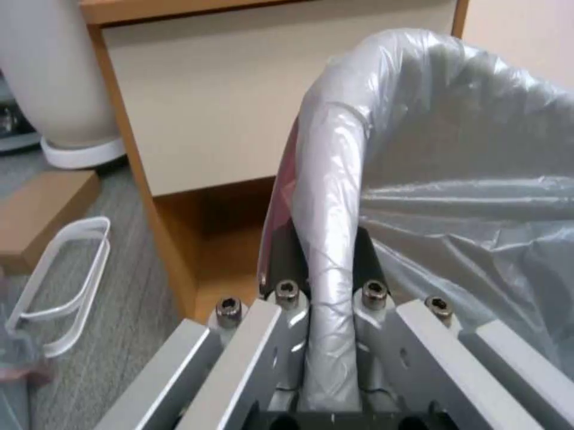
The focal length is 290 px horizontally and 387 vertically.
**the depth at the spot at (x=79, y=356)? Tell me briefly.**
Estimated at 0.557 m.

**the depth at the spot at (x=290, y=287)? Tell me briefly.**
Estimated at 0.096 m.

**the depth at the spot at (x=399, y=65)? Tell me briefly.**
Estimated at 0.103 m.

